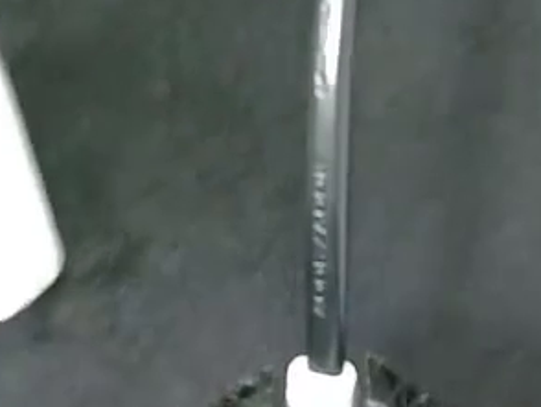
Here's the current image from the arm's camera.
What's the depth of the surface at column 241, row 251 in this frame?
1. 67mm 2. 147mm
2.
How far off is the surface at column 23, row 391 from whoever took this picture?
1. 107mm 2. 155mm
2.
How far would I have to move to get from the surface at column 116, row 251 to the surface at column 120, row 360 in a straight line?
20mm
Let me know the depth of the surface at column 146, row 122.
1. 142mm 2. 68mm
1.
Distance of the surface at column 194, row 24 from camera < 300mm?
1. No 2. Yes
2.
Give me the depth of the surface at column 424, row 231.
1. 144mm 2. 87mm
1.
How far is the surface at column 23, row 391 to the surface at column 194, row 24?
1. 298mm 2. 147mm 3. 72mm 4. 607mm
3.
Report the depth value at the surface at column 120, row 360.
1. 44mm 2. 82mm 3. 153mm
3.
